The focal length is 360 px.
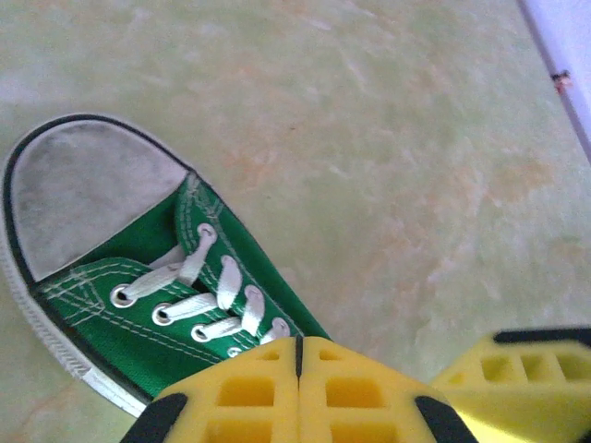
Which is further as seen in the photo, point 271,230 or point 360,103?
point 360,103

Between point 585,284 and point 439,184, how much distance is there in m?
0.233

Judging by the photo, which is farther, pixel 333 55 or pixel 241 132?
pixel 333 55

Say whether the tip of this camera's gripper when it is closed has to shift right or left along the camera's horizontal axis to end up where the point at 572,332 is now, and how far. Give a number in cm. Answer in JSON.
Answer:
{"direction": "right", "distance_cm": 9.7}

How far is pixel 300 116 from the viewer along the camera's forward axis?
254mm

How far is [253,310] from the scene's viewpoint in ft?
0.463

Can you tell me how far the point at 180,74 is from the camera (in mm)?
216

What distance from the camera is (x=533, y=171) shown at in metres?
0.408

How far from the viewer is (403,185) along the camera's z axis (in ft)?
0.944

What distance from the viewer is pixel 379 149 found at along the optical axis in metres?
0.286

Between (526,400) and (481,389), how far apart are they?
14 mm

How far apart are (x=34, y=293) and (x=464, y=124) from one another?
0.372m

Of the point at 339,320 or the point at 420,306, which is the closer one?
the point at 339,320

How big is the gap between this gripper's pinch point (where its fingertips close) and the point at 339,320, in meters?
0.133

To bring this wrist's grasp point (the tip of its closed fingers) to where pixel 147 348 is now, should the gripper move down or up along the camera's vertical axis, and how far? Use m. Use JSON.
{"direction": "down", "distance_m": 0.020}

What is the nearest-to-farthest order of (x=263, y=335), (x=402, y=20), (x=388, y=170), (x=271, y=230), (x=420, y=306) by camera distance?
(x=263, y=335) < (x=271, y=230) < (x=420, y=306) < (x=388, y=170) < (x=402, y=20)

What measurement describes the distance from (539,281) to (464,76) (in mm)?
226

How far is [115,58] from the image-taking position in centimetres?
19.8

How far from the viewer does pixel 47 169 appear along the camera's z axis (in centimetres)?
13.2

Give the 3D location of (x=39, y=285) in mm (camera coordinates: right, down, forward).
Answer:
(-91, 23, 128)

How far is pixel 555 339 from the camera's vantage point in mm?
127

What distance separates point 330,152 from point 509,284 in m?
0.206

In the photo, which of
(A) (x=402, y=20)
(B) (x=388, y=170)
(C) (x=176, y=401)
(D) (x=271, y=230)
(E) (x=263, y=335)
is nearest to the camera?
(C) (x=176, y=401)

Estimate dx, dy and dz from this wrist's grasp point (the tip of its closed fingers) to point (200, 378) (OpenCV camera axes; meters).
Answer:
(-0.019, 0.000, -0.026)

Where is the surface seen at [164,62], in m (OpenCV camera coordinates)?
(-0.077, -0.094, 0.213)

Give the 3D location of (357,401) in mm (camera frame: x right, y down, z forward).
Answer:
(12, 36, 72)

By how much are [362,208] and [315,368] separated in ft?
0.638
